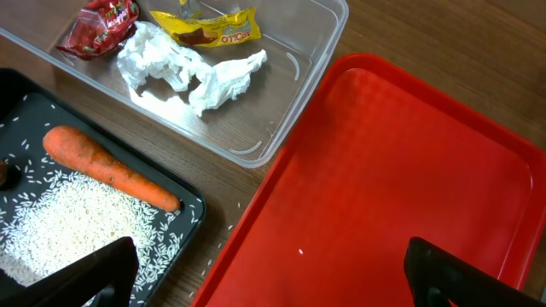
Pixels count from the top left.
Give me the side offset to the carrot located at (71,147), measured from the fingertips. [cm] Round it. Left by 20 centimetres.
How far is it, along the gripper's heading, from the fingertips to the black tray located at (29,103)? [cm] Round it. ~24 centimetres.
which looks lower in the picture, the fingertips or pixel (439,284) Pixel (439,284).
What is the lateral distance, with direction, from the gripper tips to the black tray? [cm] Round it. Left by 28 centimetres.
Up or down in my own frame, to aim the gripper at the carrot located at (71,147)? Down.
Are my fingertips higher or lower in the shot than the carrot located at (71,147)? Lower.
